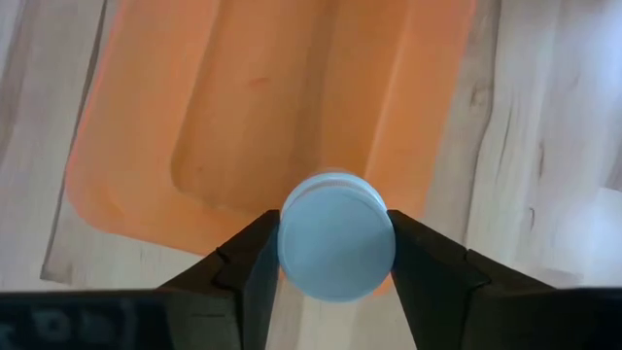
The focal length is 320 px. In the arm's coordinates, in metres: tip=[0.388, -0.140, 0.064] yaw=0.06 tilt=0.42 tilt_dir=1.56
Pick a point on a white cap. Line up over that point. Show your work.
White cap: pixel (335, 228)
Spot straight below the gripper: (338, 227)
Offset right in the picture ≈ -0.003 m
Offset up in the picture ≈ 0.002 m
Picture right, in the arm's axes = (cos(yaw), sin(yaw)) = (cos(0.06), sin(0.06)) = (0.998, 0.060)
Picture up, in the arm's axes = (-sin(yaw), cos(yaw)) = (-0.060, 0.998)
Move = offset right × picture right + offset up × picture up = -0.003 × (0.998, 0.060) + 0.002 × (-0.060, 0.998) = (-0.003, 0.002) m
New position = tip + move = (0.388, -0.140) + (-0.003, 0.002) = (0.385, -0.138) m
Distance to move = √((-0.003)² + 0.002²) = 0.004 m
Lined up before moving (within 0.02 m)? 0.004 < 0.02, so yes
